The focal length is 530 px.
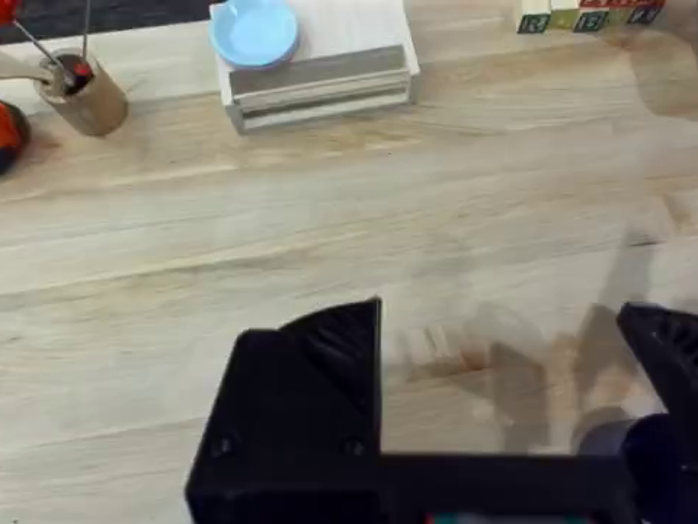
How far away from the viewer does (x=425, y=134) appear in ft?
1.75

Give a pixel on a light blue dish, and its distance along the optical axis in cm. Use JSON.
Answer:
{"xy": [255, 29], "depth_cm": 49.8}

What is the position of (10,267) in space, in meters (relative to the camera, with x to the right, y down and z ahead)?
(-0.314, 0.005, 0.515)

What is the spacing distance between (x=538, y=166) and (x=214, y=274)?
33.2 cm

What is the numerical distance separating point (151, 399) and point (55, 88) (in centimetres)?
29.3

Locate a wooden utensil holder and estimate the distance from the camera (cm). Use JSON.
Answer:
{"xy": [86, 99], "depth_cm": 50.2}

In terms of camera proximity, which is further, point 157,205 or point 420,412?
point 157,205

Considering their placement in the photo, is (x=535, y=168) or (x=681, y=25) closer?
(x=535, y=168)

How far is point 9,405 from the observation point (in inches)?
18.87

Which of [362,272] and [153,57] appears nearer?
[362,272]

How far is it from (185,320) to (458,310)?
0.25 m

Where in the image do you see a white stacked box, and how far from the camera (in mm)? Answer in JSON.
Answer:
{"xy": [316, 80], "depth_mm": 514}

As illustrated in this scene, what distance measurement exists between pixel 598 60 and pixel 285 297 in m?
0.41

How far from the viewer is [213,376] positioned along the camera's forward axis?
47.7 centimetres

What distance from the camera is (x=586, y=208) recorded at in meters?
0.50

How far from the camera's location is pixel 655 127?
0.52 metres

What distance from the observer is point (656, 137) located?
0.52m

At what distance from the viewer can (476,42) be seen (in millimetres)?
561

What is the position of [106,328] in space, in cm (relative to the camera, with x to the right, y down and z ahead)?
(-21.8, 6.0, 49.4)

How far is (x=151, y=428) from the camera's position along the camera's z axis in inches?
18.40
